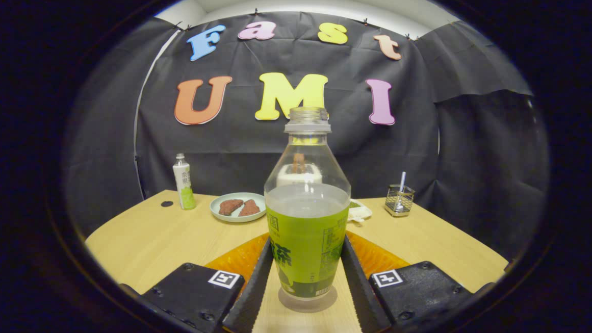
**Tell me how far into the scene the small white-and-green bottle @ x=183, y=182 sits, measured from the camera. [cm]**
About 44.6 cm.

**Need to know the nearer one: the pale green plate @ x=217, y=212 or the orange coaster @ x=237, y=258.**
The orange coaster.

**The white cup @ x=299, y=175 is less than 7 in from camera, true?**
Yes.

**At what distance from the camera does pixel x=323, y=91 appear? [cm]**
About 68.3 cm.

